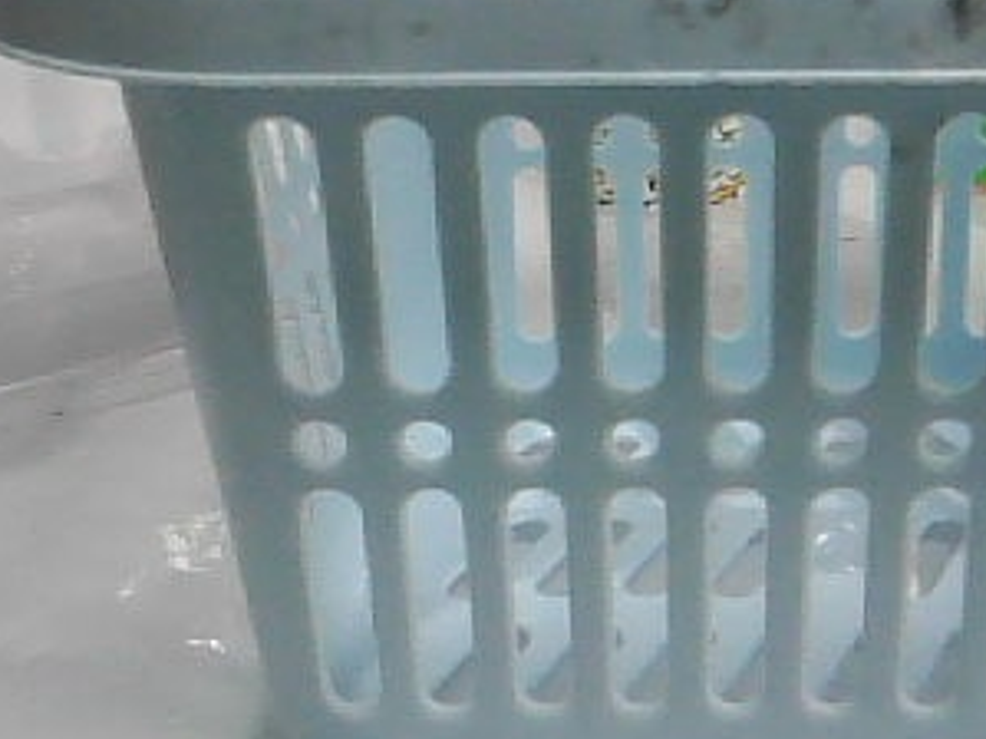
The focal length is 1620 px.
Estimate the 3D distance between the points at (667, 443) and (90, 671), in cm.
17.6
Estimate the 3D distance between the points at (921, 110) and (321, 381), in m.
0.12
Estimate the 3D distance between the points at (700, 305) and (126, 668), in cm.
19.2
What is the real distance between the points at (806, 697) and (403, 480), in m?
0.09
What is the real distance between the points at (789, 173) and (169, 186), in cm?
10.8
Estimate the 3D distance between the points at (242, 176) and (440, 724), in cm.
12.0
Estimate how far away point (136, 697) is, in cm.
37.5
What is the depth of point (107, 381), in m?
0.52
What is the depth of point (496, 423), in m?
0.29
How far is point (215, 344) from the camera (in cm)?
29.3
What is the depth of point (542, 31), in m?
0.24
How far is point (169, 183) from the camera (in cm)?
28.1
